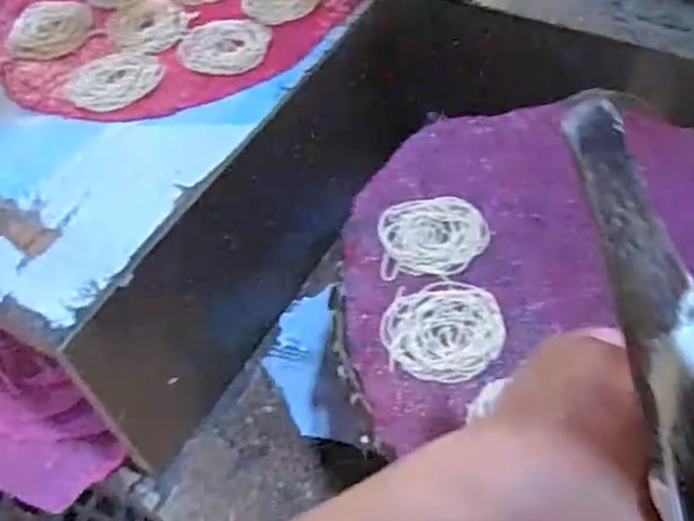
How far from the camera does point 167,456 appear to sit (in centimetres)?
68.2

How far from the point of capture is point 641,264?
241 millimetres

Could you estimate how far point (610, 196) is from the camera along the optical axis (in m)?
0.233

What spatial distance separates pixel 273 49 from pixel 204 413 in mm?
339

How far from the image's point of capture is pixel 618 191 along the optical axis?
0.767 feet

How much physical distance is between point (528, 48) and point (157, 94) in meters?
0.418

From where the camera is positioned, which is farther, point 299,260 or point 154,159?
point 299,260

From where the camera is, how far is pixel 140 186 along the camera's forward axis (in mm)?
560

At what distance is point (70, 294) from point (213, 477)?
0.815 ft

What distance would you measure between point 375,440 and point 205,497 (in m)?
0.266

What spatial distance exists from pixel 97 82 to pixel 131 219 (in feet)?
0.558

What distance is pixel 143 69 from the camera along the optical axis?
2.102ft

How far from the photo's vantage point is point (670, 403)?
251 millimetres

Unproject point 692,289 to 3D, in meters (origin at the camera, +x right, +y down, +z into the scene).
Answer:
(0.119, 0.009, 0.253)

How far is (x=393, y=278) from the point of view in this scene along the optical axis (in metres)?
0.532

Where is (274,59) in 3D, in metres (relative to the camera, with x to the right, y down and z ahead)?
(-0.064, -0.181, 0.640)

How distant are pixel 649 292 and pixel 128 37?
575 mm

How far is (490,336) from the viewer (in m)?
0.497

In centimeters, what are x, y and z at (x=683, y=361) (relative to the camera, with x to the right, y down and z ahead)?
(11.5, 3.3, 25.2)
